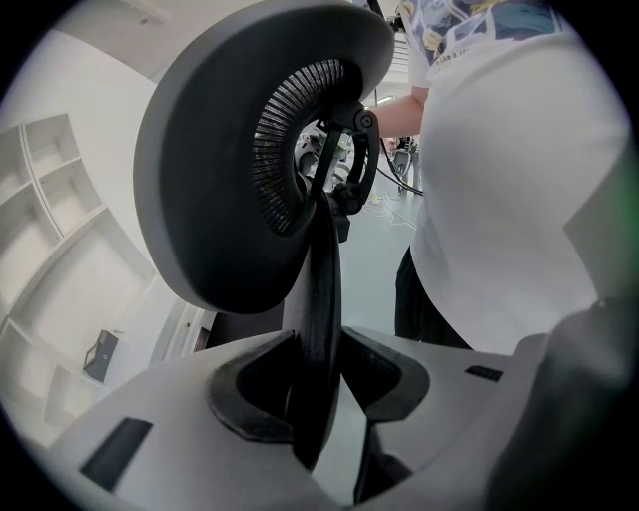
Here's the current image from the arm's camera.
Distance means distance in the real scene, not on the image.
Q: distance between point 309,163 and point 398,229?
Answer:
158.3 centimeters
How far does point 304,155 lie from the point of view of this shot?
Answer:
31.4 centimeters
Work out how far point 345,266 is from point 318,281.
Answer:
130.0 centimeters
Looking at this photo, what's the depth of point 318,281?
Answer:
10.2 centimeters
what is distance of point 345,266 to the camera
Answer:
137.3 centimeters
How much is the distance from point 304,155 to point 241,344?
Answer:
37.3 centimeters
